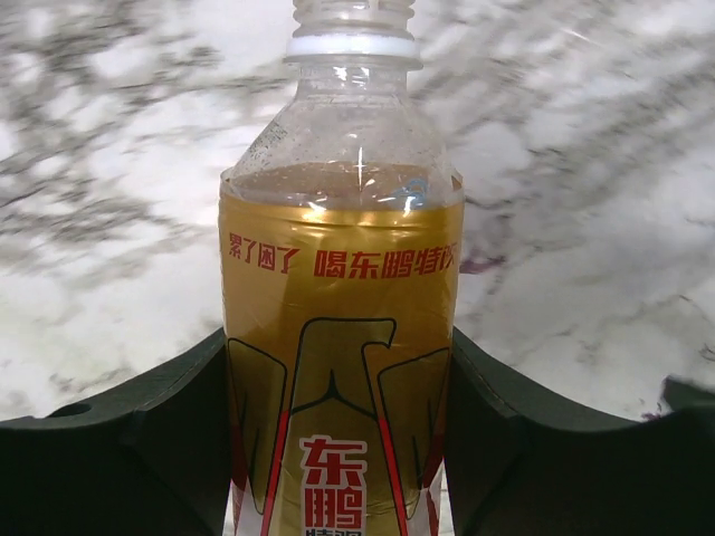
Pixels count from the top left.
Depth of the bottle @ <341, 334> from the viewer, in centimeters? 10 cm, roughly.
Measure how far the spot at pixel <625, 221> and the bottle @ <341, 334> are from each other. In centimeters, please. Around 18 cm, point to point.
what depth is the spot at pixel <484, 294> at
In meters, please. That's 0.23 m.
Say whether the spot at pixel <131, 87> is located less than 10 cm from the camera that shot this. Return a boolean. False
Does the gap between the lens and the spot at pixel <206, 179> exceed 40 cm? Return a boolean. False
